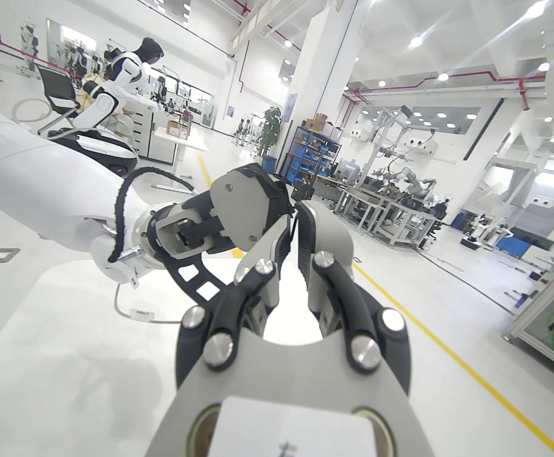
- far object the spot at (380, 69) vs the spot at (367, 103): the spot at (367, 103)
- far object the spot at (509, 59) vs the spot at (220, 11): the spot at (220, 11)
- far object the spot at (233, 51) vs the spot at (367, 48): the spot at (233, 51)
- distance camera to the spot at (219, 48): 6.0 meters
